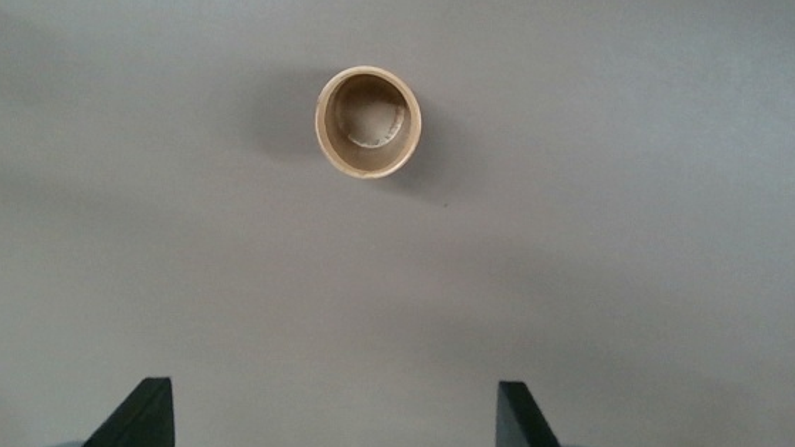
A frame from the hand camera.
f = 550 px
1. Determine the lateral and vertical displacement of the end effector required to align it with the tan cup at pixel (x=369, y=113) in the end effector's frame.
right by 0.2 in, then up by 3.7 in
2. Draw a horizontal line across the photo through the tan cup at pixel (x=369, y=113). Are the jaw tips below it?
yes
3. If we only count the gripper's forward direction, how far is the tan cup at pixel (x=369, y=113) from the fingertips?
about 14.8 in
